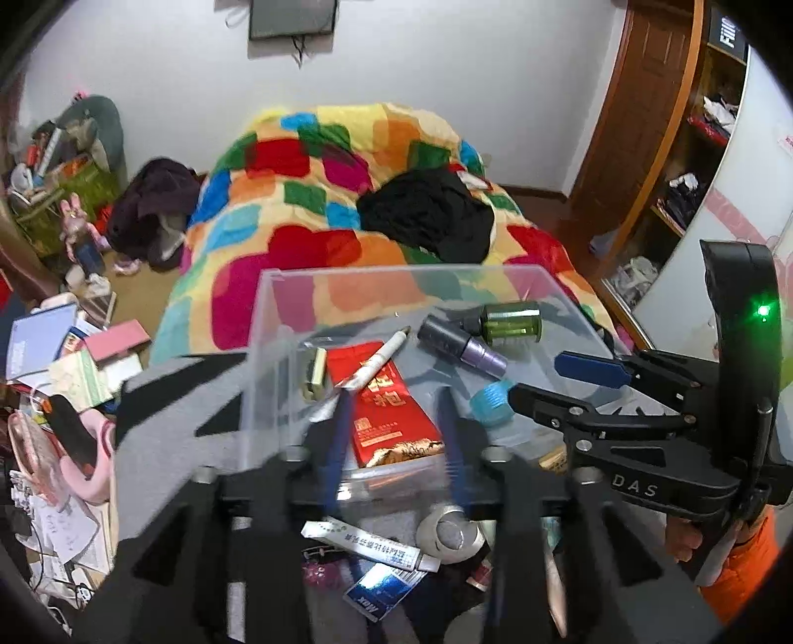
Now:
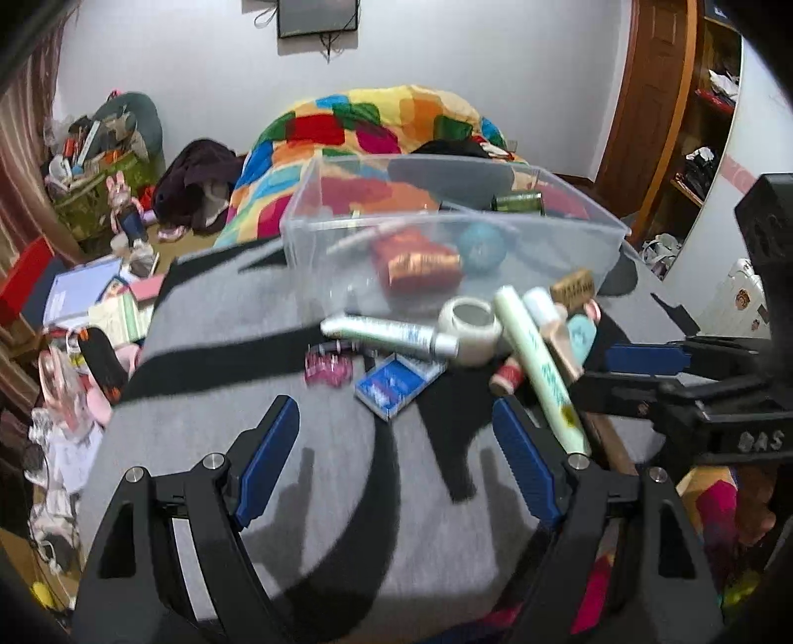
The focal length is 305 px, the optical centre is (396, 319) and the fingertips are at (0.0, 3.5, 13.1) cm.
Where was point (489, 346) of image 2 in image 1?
[469, 558]
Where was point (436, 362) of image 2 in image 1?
[419, 571]
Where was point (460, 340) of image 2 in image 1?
[442, 561]
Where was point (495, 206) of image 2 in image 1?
[481, 325]
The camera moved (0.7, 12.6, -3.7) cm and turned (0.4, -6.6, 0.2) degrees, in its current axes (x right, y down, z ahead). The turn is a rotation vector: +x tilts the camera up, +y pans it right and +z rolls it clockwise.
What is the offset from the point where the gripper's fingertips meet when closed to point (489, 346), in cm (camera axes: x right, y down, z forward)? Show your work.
Same point in image 1: (469, 558)
Lens distortion: too large to triangulate
Depth by eye ≈ 16.5 cm
Right of the camera ≈ 5.2 cm
Down from the camera ≈ 1.5 cm
From the fingertips = (right, down, depth) - fingertips = (5.2, 1.5, 16.5) - (0.0, 3.5, 13.1) = (5.2, -2.0, 3.4) cm
Would the fingertips close on that exact spot? no
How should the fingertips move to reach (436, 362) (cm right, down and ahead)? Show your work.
Same point in image 1: (419, 571)
Lens distortion: too large to triangulate
Depth by eye ≈ 16.9 cm
Right of the camera = (x - centre x) × depth / focal length = (436 - 396) × 16.9 / 305 = 2.2 cm
Down from the camera = (y - centre y) × depth / focal length = (362 - 319) × 16.9 / 305 = 2.4 cm
From the fingertips = (right, down, depth) - fingertips = (2.2, 2.4, 16.9) - (0.0, 3.5, 13.1) = (2.2, -1.1, 3.8) cm
Would the fingertips close on that exact spot? no
